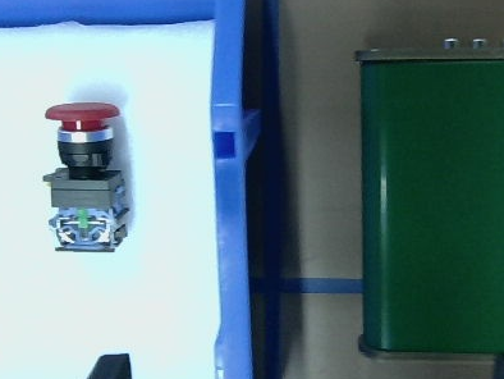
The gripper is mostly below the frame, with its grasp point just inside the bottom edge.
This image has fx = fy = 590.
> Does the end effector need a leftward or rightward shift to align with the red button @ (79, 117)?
left
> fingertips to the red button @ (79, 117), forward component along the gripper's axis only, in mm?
149
